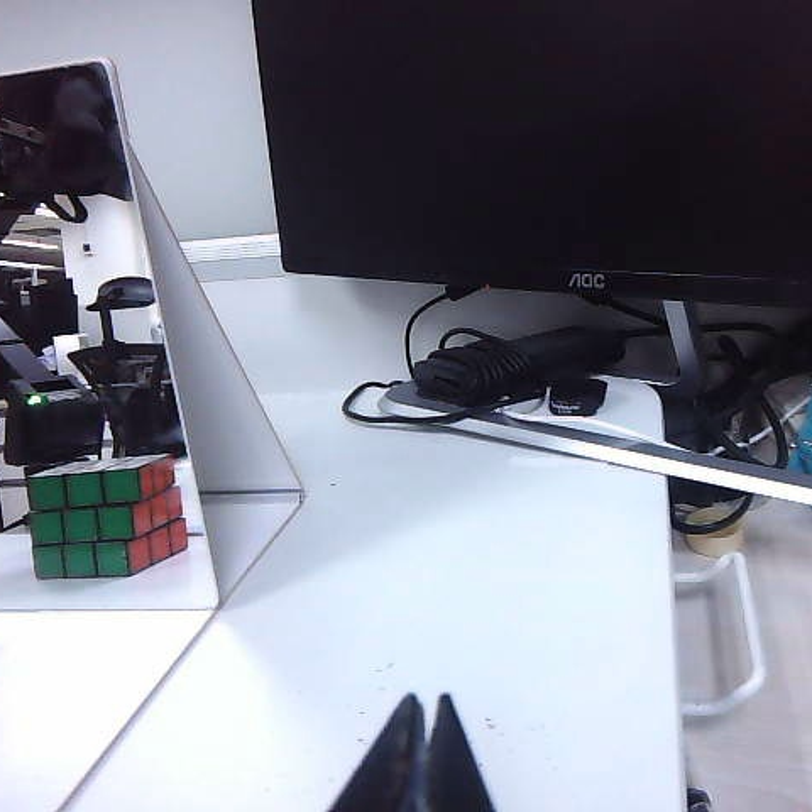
If the gripper moves 30 cm in the direction it points, is it still short of the green-and-red cube located at [107, 516], or not? -> no
Is the green-and-red cube located at [107, 516] on the gripper's right or left side? -> left
